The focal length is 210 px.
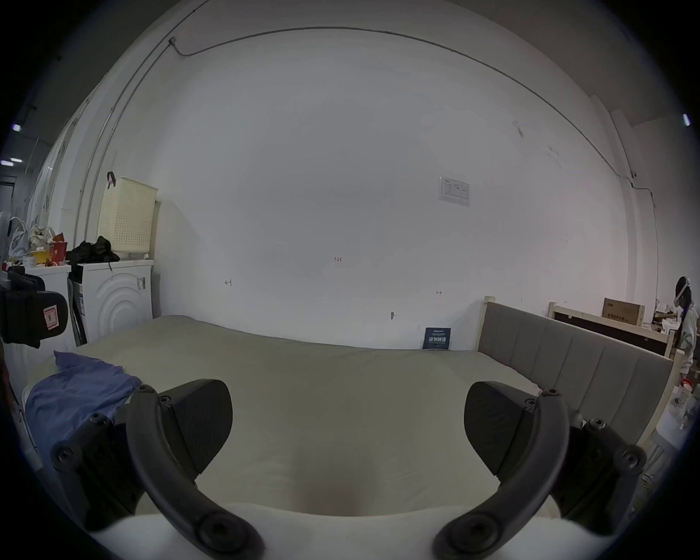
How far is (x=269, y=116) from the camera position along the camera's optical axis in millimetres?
1025

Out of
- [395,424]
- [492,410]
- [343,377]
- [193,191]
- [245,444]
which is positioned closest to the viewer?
[492,410]

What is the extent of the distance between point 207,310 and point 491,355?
5.588ft

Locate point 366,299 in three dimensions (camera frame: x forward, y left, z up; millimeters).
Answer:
(1151, -93, -109)

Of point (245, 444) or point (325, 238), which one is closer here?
point (245, 444)

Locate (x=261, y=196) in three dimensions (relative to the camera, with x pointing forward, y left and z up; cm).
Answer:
(107.7, 51.1, 47.8)

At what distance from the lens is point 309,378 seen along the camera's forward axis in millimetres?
724

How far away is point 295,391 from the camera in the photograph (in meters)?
0.625

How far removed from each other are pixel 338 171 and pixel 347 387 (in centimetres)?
107.6

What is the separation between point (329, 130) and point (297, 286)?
956 mm

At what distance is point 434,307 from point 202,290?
4.694 ft

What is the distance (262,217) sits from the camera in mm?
1089

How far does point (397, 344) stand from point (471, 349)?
53.7 centimetres

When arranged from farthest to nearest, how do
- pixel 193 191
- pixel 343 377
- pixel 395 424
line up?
1. pixel 193 191
2. pixel 343 377
3. pixel 395 424

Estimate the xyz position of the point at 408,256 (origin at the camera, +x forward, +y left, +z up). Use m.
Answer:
(1.144, -0.329, 0.132)

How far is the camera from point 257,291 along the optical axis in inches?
44.12

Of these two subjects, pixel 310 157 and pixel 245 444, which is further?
pixel 310 157

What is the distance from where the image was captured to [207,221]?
1075mm

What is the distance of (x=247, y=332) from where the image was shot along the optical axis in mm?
1097

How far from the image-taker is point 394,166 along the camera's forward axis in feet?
3.592

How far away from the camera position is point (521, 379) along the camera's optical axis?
63.7 cm

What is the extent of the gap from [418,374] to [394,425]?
36.5 centimetres

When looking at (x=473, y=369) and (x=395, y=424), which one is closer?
(x=395, y=424)
